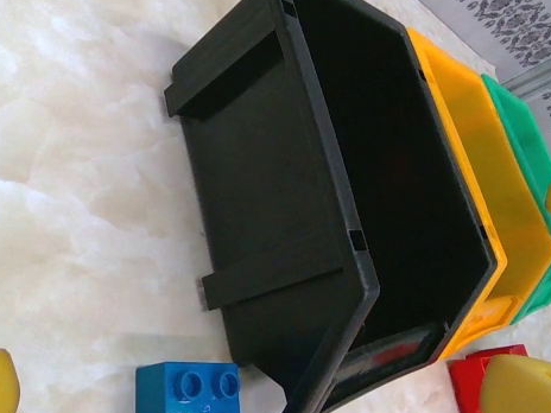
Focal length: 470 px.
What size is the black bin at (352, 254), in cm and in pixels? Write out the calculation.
Real size ~ 17.0 cm
Opposite edges: (241, 2), (389, 378)
Size in the image = sqrt((389 - 241)**2 + (378 - 2)**2) = 404 px
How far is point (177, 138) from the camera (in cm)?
22.1
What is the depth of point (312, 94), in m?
0.161
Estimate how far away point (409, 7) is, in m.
0.564
